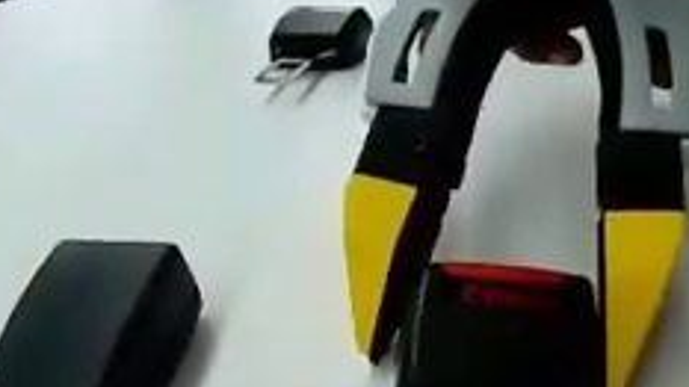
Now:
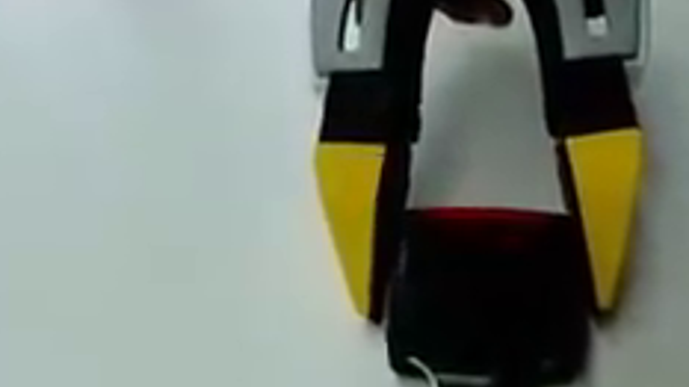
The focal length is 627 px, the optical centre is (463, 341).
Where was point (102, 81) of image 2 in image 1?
[58, 73]
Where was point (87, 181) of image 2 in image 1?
[19, 139]
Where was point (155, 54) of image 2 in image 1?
[101, 56]
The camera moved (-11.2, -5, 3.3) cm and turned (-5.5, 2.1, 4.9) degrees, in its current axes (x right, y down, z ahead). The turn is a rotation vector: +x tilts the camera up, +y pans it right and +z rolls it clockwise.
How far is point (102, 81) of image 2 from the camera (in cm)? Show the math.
Match in image 1: (58, 73)
Lens distortion: too large to triangulate
Depth ≈ 27.5 cm
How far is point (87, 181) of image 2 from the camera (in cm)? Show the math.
Match in image 1: (19, 139)
Lens distortion: too large to triangulate
Depth ≈ 21.9 cm
